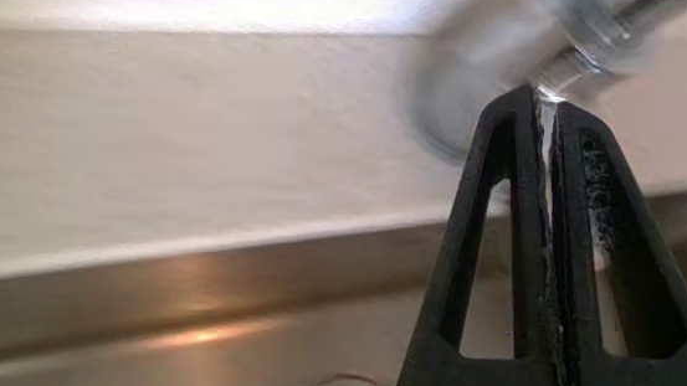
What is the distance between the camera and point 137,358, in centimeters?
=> 49.4 centimeters.
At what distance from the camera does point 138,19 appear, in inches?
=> 12.8 inches.
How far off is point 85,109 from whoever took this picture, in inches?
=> 12.7 inches.
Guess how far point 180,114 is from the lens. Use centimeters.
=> 33.6 centimeters.
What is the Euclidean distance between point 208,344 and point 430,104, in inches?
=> 8.9 inches.
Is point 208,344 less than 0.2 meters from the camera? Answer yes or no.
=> No.
